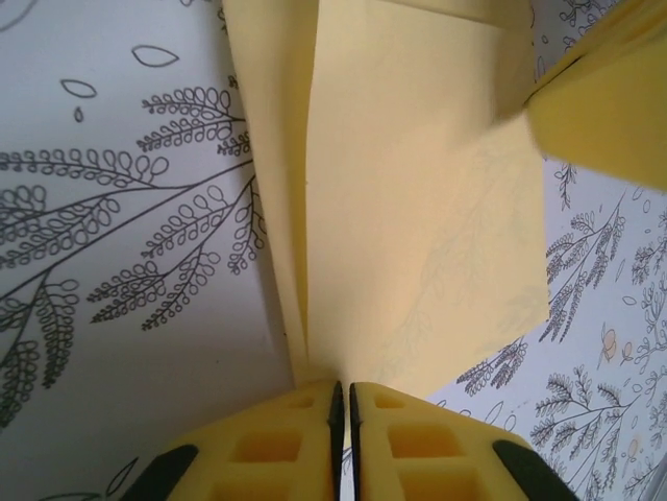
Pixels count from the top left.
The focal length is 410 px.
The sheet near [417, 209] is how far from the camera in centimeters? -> Around 10.3 cm
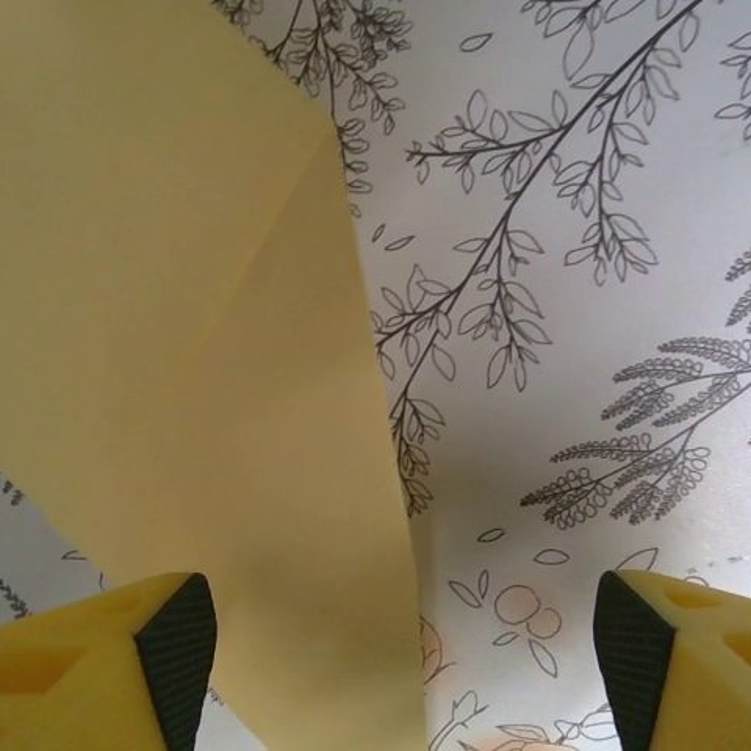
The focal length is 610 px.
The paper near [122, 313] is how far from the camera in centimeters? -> Around 12.3 cm
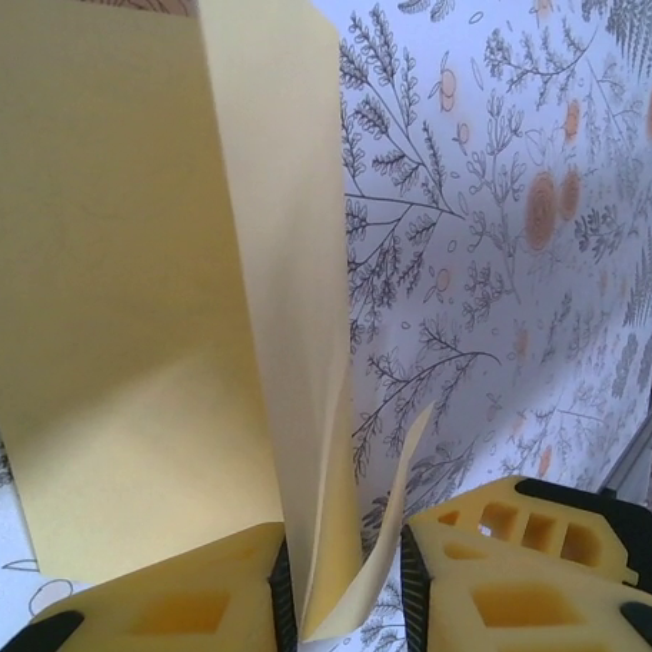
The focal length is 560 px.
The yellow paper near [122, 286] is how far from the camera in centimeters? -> Around 11.1 cm
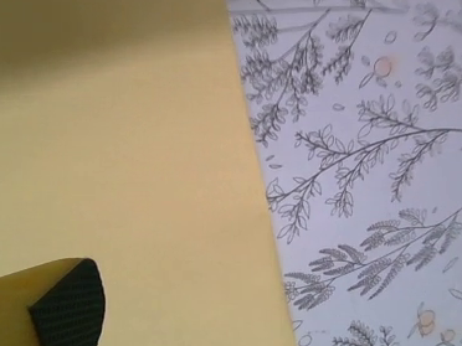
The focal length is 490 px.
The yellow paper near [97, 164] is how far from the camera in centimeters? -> Around 17.6 cm
